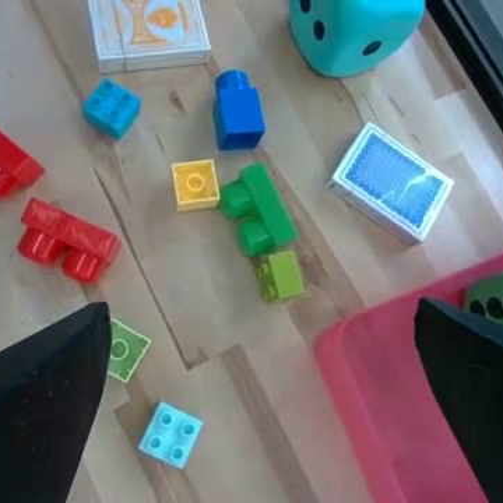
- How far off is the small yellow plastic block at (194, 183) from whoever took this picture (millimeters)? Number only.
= 345
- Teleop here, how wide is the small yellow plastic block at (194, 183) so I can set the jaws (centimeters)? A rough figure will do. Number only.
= 3
